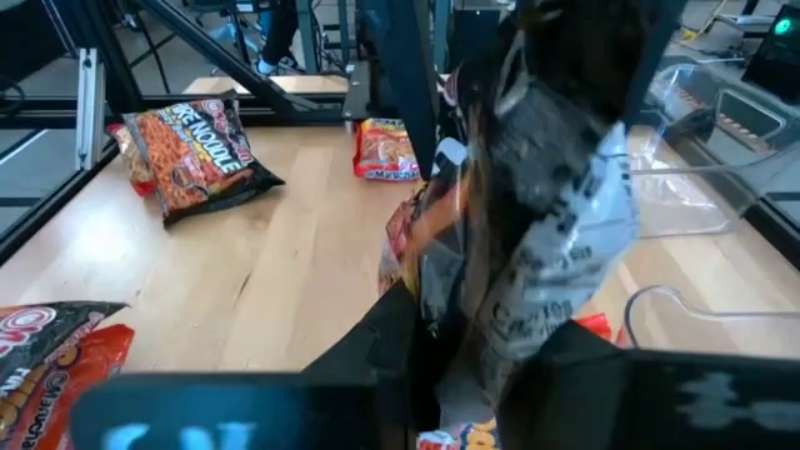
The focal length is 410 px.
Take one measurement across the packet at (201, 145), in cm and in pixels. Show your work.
Physical size ≈ 12.4 cm
Opposite edges: (185, 102), (225, 207)
Apparent size = sqrt((225 - 185)^2 + (207 - 102)^2) = 112 px
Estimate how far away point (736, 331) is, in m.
0.300
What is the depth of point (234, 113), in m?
0.468
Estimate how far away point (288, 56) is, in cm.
232.1
